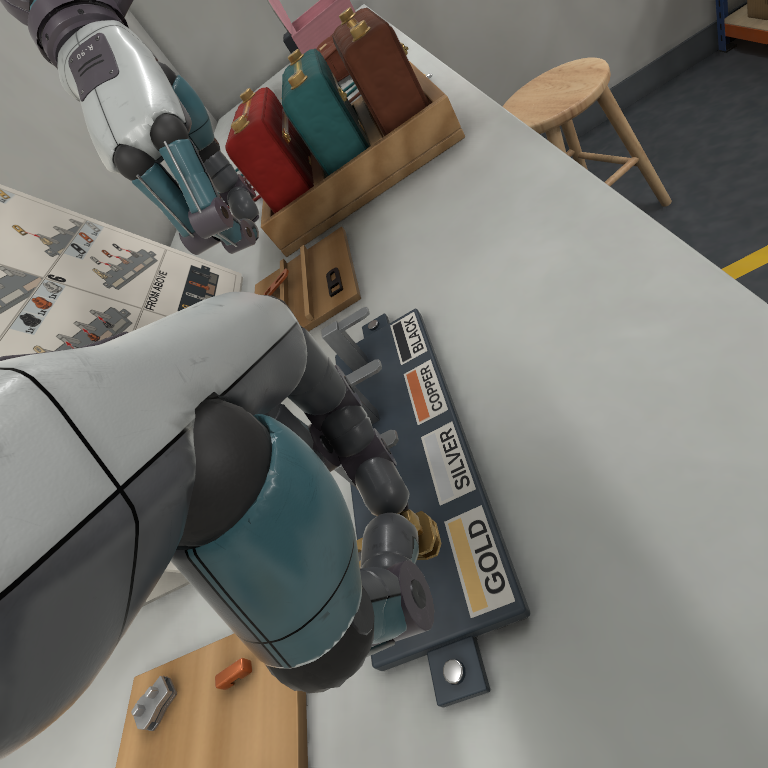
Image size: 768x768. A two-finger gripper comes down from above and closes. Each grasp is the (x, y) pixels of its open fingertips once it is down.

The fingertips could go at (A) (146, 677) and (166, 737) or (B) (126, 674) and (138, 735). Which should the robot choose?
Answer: A

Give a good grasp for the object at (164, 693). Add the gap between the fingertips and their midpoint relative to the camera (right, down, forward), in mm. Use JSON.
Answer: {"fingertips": [[148, 678], [166, 732]], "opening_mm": 41, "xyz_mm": [-133, 187, 281]}

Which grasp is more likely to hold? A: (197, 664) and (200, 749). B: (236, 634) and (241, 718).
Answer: B

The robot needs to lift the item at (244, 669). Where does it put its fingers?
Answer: [[235, 648], [239, 703]]

